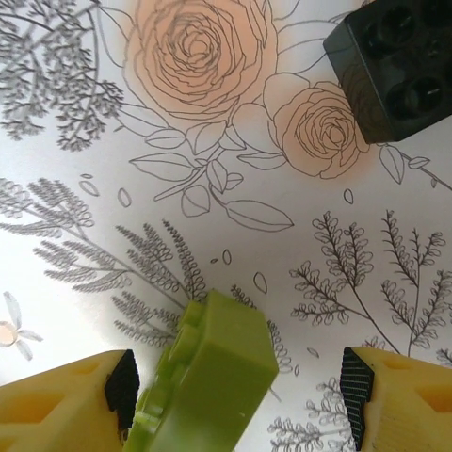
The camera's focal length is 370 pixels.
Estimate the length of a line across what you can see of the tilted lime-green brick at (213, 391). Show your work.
Physical size ≈ 2.7 cm
Endpoints: (158, 364), (254, 412)
Apparent size = √((254 - 158)² + (412 - 364)²) = 107 px
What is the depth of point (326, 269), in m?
0.113
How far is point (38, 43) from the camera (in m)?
0.098
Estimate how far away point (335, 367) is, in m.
0.119
